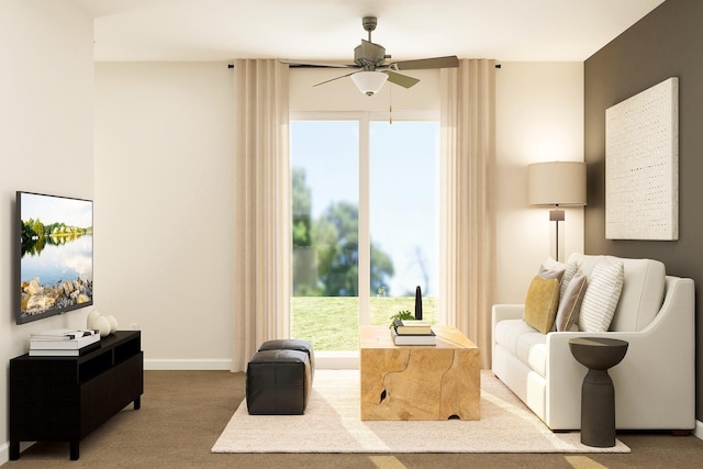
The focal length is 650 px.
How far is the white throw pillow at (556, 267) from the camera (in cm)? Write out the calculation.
Endpoints: (546, 259), (567, 287)
True size: about 26.3 cm
Apparent size = sqrt((567 - 546)^2 + (287 - 259)^2) = 35 px
Depth = focal length * true size / apparent size = 650 * 26.3 / 35 = 488.4 cm
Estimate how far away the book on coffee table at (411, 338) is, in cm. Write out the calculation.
Endpoints: (391, 336), (435, 336)
True size: about 29.4 cm
Apparent size = 435 - 391 = 44 px
Depth = focal length * true size / apparent size = 650 * 29.4 / 44 = 434.3 cm
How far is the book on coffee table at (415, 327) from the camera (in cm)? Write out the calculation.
Endpoints: (393, 327), (431, 327)
True size: about 25.4 cm
Apparent size = 431 - 393 = 38 px
Depth = focal length * true size / apparent size = 650 * 25.4 / 38 = 434.5 cm
